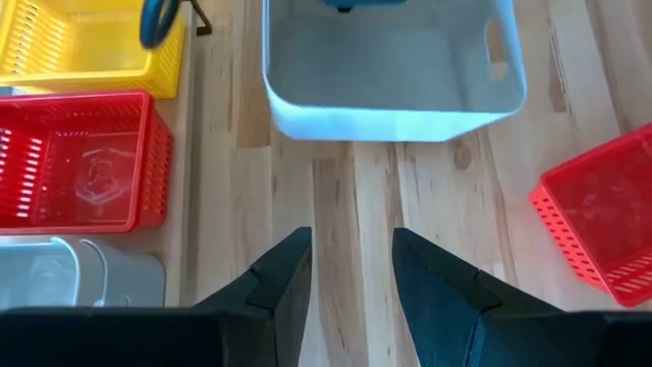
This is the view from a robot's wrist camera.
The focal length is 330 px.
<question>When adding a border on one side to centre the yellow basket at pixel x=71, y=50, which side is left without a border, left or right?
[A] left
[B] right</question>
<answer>[B] right</answer>
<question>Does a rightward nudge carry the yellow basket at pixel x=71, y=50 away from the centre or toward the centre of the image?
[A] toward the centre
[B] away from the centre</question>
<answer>[A] toward the centre</answer>
